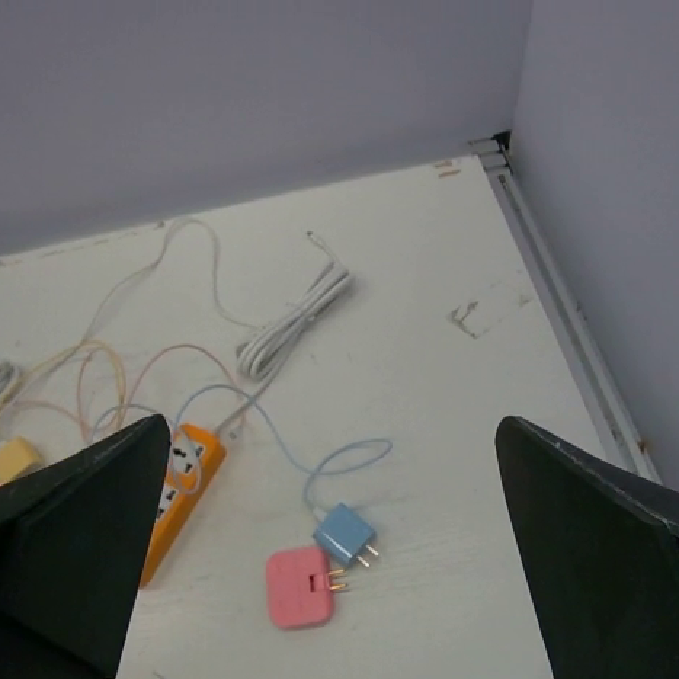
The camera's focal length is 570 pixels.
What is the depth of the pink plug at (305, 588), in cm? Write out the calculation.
Actual span ≈ 6.5 cm
Edges: (300, 549), (311, 625)
Span in the image = √((311 - 300)² + (625 - 549)²) = 77 px
Distance from the camera = focal length · actual span / span in the image = 570 · 6.5 / 77 = 48.1 cm
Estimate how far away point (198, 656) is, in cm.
50.2
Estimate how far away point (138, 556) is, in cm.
12.7
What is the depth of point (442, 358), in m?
0.620
